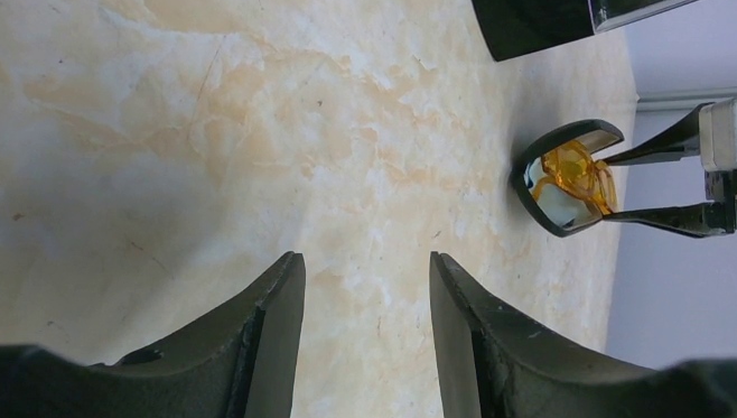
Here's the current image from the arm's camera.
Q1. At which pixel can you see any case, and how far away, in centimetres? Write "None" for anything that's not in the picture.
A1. 544,209, 37 centimeters

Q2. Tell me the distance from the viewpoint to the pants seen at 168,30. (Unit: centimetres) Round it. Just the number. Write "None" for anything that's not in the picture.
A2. None

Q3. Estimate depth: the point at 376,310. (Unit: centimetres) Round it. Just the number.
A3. 24

